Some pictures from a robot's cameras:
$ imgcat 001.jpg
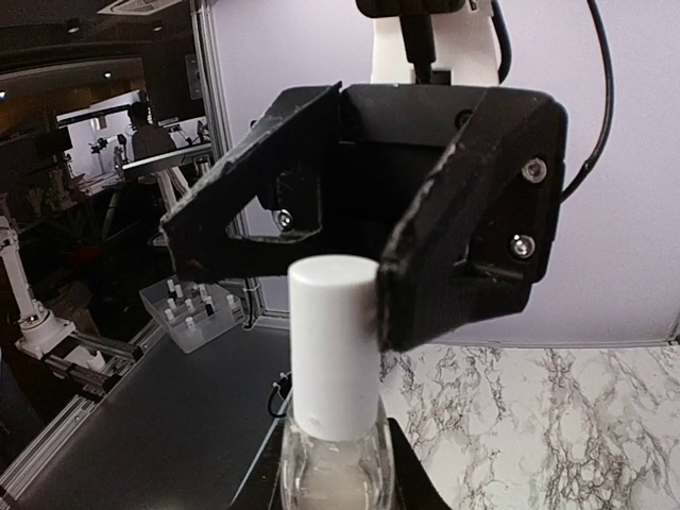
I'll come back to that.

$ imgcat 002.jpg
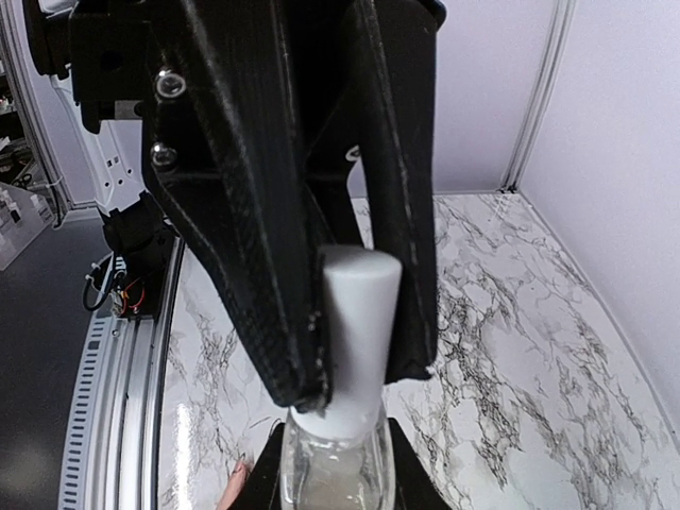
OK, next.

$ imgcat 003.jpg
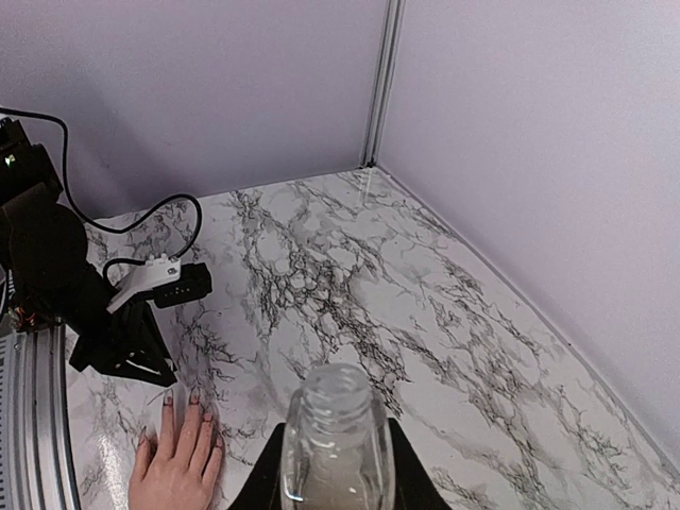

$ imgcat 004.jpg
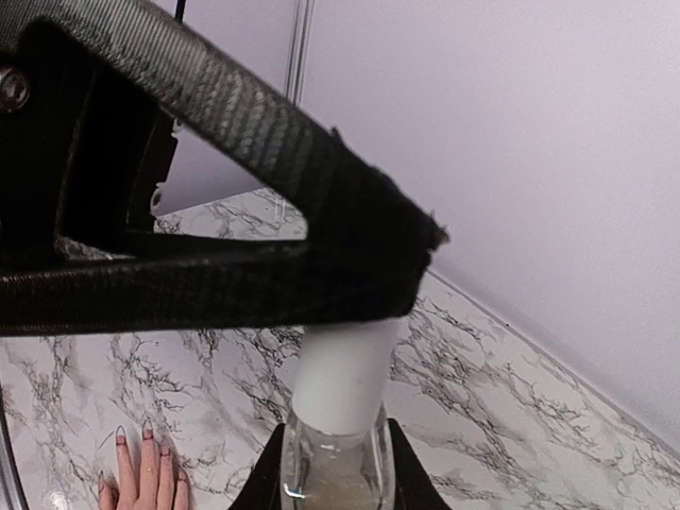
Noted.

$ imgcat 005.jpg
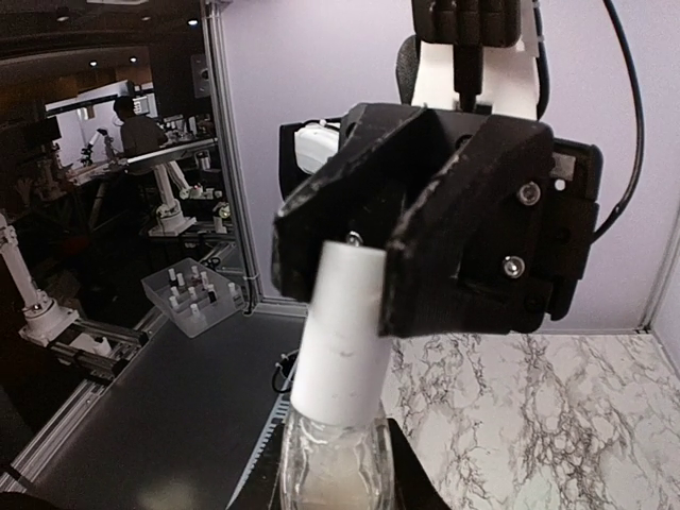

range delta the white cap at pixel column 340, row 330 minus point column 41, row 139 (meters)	-2.386
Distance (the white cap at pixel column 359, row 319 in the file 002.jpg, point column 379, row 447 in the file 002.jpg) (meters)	0.037
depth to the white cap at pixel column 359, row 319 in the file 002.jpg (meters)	0.055
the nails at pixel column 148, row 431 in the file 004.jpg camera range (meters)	0.313
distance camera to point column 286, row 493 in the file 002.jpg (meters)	0.063
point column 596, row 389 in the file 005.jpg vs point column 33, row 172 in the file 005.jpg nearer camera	point column 596, row 389 in the file 005.jpg
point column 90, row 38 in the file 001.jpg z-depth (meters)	3.222
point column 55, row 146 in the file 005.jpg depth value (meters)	2.599
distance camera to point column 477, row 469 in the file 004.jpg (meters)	0.357
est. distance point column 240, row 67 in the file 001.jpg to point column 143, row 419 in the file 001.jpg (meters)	0.685
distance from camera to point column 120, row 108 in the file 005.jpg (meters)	2.962
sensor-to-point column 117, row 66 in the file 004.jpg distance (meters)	0.041
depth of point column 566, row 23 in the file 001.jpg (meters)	0.429
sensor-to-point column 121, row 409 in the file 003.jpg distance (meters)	0.360
